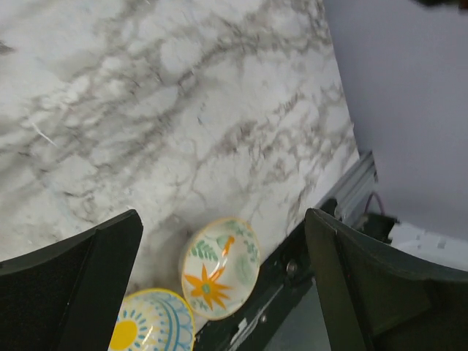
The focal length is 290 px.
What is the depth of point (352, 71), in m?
0.638
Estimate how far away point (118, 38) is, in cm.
30.8
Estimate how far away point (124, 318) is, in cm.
31.1
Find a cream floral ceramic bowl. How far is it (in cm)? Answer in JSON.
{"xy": [220, 263], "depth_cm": 40.0}
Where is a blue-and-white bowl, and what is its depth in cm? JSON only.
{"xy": [155, 319], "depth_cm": 33.4}
